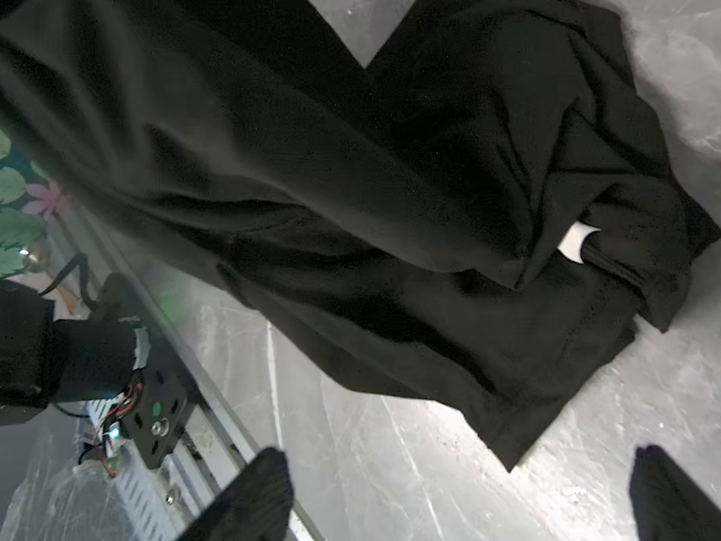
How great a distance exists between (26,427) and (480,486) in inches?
21.73

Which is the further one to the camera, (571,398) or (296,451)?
(296,451)

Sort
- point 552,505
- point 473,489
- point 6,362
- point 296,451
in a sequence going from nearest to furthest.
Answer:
point 552,505 → point 473,489 → point 296,451 → point 6,362

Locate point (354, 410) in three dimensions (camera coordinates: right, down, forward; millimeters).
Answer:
(0, 84, 320)

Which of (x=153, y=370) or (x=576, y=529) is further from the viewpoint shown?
(x=153, y=370)

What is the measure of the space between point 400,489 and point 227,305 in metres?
0.213

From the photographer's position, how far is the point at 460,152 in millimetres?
242

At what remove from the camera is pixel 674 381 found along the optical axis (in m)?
0.194

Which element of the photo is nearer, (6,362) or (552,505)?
(552,505)

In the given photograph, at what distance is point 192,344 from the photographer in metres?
0.451

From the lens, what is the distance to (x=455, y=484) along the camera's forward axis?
0.869 ft

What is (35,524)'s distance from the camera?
560 mm

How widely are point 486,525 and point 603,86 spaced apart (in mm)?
224

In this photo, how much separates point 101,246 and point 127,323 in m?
0.154

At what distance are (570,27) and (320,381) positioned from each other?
267 millimetres

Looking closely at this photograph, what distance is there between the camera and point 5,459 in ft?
2.076

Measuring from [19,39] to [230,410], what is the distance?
0.963ft

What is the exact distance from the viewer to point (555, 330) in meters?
0.221

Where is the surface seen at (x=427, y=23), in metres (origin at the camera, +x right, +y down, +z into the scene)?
(0.046, -0.158, 0.295)

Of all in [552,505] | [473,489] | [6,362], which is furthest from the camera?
[6,362]

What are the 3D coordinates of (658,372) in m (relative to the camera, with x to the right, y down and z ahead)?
(0.140, 0.046, 0.199)

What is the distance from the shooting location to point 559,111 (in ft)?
0.706

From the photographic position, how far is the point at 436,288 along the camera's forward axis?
0.257 metres
